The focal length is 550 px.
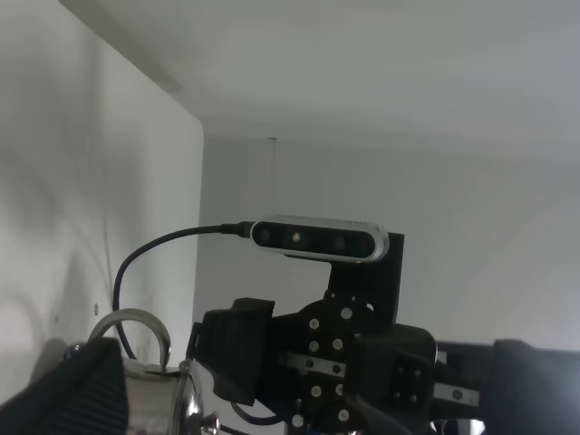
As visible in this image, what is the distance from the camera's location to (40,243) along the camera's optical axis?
36.7 centimetres

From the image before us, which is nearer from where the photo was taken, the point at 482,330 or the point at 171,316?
the point at 171,316

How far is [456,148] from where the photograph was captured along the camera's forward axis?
0.851 meters

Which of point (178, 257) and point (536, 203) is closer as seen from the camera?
point (178, 257)

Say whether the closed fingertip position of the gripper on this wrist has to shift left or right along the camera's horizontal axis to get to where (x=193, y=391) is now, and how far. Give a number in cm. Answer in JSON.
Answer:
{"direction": "left", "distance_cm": 7.0}

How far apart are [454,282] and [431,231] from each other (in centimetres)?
9.3

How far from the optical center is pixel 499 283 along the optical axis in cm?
92.4

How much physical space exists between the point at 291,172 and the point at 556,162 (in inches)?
17.38

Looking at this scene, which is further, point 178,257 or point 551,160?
point 551,160

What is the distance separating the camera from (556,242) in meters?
0.911

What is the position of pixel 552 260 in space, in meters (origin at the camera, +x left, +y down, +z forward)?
(-0.423, 0.065, 0.912)

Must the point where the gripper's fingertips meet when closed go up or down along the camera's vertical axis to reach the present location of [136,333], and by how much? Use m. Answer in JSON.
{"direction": "down", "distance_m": 0.084}

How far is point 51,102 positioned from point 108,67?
4.46 inches

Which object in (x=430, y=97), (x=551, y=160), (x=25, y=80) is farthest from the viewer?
(x=551, y=160)

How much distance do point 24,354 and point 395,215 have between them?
683 mm

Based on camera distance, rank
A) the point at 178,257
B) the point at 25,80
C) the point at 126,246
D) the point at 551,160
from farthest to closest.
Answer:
the point at 551,160 → the point at 178,257 → the point at 126,246 → the point at 25,80

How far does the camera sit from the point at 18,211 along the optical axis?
1.109 feet

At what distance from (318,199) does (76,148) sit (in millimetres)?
564

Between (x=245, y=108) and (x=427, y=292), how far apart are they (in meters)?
0.448

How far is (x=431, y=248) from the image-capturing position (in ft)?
3.061

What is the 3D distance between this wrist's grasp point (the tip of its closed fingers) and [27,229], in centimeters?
28.5

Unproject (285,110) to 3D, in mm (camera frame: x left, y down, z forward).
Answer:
(13, -145, 715)

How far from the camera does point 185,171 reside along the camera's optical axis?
2.701ft

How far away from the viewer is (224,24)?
469 mm

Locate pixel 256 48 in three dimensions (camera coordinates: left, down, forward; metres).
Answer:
(0.035, -0.161, 0.514)

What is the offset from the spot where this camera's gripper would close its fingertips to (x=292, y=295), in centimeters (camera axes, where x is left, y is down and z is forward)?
(0.8, 9.5, 79.5)

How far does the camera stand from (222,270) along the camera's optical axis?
0.931 metres
